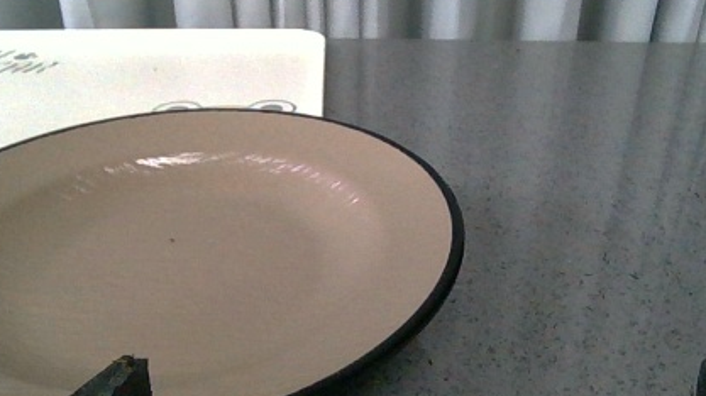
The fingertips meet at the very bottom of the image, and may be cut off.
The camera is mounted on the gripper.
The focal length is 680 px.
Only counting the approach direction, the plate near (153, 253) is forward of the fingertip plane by one hundred seventy-seven millimetres.
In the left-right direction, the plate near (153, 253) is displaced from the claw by ninety-eight millimetres to the left.
